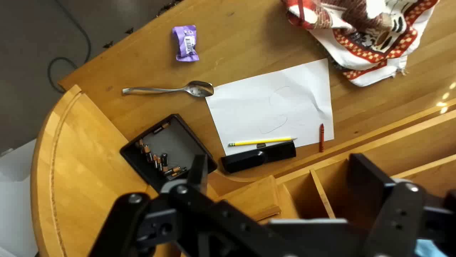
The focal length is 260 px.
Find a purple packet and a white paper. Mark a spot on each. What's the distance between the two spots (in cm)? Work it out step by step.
Purple packet: pixel (184, 32), depth ≈ 50.6 cm
White paper: pixel (271, 105), depth ≈ 62.1 cm
Offset in the image plane ≈ 22.9 cm
Depth offset = 62.1 − 50.6 = 11.5 cm
Distance = √(offset in the image plane² + depth offset²) = √(22.9² + 11.5²) = 25.6 cm
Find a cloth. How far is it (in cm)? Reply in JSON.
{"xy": [368, 30], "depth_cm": 50.4}
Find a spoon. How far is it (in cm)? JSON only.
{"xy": [200, 88], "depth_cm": 57.6}
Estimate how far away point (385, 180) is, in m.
0.13
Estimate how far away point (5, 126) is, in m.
1.53
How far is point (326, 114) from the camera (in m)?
0.63
